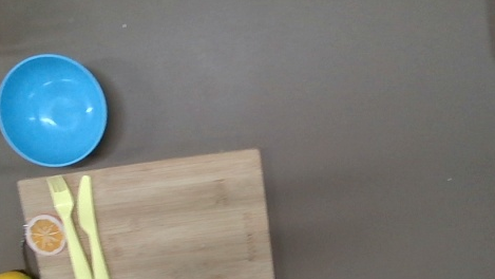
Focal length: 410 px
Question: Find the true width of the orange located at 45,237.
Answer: 54 millimetres

